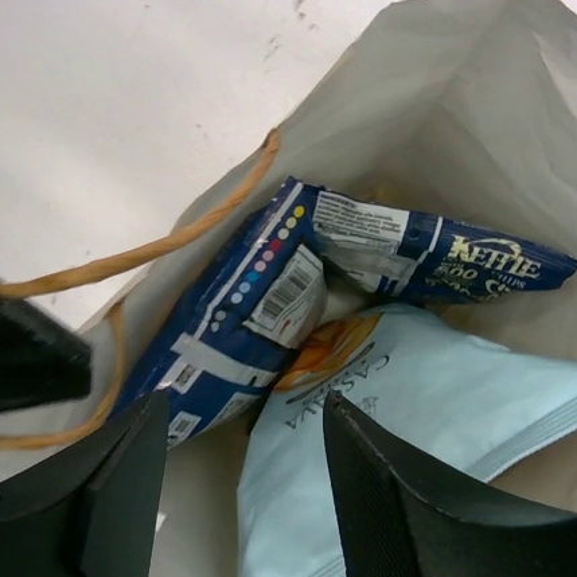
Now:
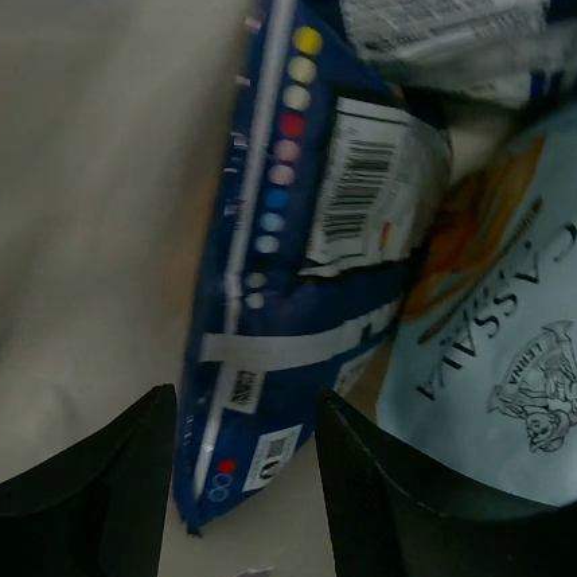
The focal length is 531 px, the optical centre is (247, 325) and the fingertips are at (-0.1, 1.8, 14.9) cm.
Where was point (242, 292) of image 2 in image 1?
[211, 318]
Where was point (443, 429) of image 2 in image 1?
[296, 446]
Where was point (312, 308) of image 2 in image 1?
[241, 349]
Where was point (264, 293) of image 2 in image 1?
[221, 324]
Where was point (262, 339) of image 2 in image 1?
[210, 349]
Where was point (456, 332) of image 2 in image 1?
[314, 397]
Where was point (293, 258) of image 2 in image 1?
[244, 313]
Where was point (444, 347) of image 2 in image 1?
[306, 404]
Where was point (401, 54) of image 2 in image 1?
[332, 236]
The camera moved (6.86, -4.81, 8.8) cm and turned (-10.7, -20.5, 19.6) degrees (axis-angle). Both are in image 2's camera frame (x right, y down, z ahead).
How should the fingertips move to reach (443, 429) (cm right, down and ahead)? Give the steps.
In image 1: (296, 446)
Lens distortion: small
Without the rotation = (296, 446) rotated by (10.7, 20.5, -19.6) degrees = (522, 294)
Disparity in y = 294 - 429 = -135 px
Pixels from centre = 294 - 325 = -31 px
Depth = (focal length · move down - pixels from centre · move ahead) / disparity = (531 · (-4.81) - (-31) · 8.8) / (-135) = (-2554.11 - (-272.8)) / (-135) = -2281.31 / (-135) = 16.9 cm
Right of the camera = (x - centre x) · depth / focal length = (443 - 247) · 16.9 / 531 = 6.2 cm
Down from the camera = (y - centre y) · depth / focal length = (429 - 325) · 16.9 / 531 = 3.3 cm
From the fingertips = (right, down, depth) - fingertips = (6.2, 3.3, 16.9) - (-0.1, 1.8, 14.9) = (6.3, 1.5, 2.0) cm
Between the fingers? no
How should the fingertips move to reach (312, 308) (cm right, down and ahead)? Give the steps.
In image 1: (241, 349)
Lens distortion: small
Without the rotation = (241, 349) rotated by (10.7, 20.5, -19.6) degrees = (428, 215)
Disparity in x = 428 - 312 = 116 px
Pixels from centre = 428 - 247 = 181 px
Depth = (focal length · move right - pixels from centre · move ahead) / disparity = (531 · 6.86 - 181 · 8.8) / 116 = (3642.66 - 1592.8) / 116 = 2049.86 / 116 = 17.7 cm
Right of the camera = (x - centre x) · depth / focal length = (312 - 247) · 17.7 / 531 = 2.2 cm
Down from the camera = (y - centre y) · depth / focal length = (308 - 325) · 17.7 / 531 = -0.6 cm
From the fingertips = (right, down, depth) - fingertips = (2.2, -0.6, 17.7) - (-0.1, 1.8, 14.9) = (2.3, -2.4, 2.8) cm
Between the fingers? no
